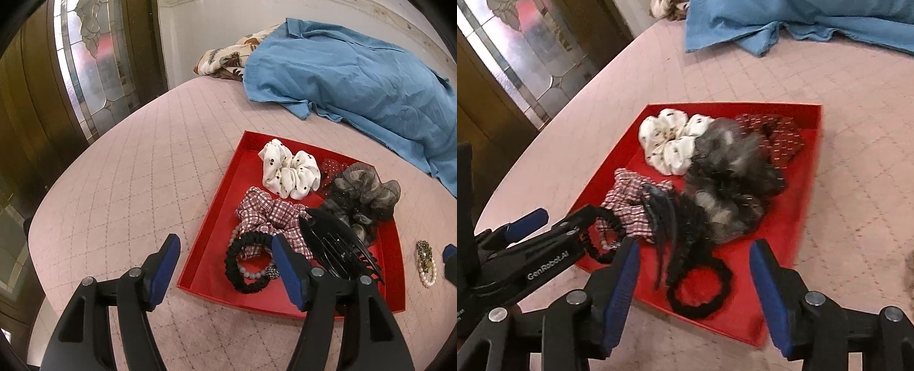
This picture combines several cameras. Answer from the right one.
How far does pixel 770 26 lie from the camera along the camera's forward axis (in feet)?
1.40

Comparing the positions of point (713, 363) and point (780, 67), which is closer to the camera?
point (713, 363)

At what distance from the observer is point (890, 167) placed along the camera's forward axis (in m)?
0.21

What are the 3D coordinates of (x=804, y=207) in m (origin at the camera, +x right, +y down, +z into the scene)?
(0.089, 0.017, 0.194)

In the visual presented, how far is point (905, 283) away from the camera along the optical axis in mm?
152

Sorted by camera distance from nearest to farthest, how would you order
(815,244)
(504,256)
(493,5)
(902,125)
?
(504,256) < (815,244) < (902,125) < (493,5)

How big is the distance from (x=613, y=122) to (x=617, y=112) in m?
0.03

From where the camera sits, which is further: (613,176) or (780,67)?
(780,67)

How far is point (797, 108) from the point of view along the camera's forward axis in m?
0.27

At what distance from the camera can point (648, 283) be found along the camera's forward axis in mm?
241

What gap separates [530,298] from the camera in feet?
0.93

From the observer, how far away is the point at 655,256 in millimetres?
256

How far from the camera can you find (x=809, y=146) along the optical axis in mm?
265

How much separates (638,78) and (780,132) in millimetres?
382

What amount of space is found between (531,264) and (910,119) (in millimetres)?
380

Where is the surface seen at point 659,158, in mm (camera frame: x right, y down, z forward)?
(-29, -31, 315)

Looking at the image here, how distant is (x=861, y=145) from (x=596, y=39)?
1078 millimetres

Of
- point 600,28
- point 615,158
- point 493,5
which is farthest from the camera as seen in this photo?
point 600,28

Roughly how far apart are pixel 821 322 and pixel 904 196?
8.09 inches

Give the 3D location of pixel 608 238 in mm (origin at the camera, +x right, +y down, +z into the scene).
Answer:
(-80, 56, 278)

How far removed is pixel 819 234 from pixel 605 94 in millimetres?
516

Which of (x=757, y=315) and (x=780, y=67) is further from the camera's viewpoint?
(x=780, y=67)

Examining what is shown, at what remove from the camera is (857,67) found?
31.6 cm
